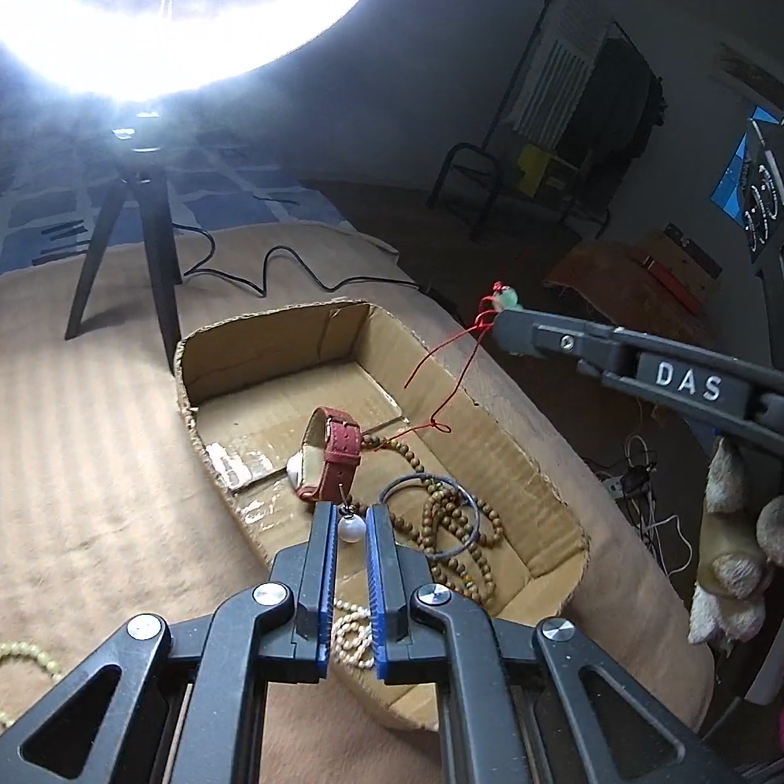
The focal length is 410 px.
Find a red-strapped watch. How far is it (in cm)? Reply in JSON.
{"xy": [338, 451], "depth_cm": 22.2}
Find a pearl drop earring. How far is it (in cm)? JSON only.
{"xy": [352, 530], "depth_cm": 22.8}
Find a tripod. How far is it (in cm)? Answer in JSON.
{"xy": [159, 260], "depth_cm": 25.8}
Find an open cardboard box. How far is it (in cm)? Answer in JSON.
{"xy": [512, 458], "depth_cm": 26.4}
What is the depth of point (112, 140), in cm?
19.0
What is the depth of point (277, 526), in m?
0.243
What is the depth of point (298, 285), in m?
0.427
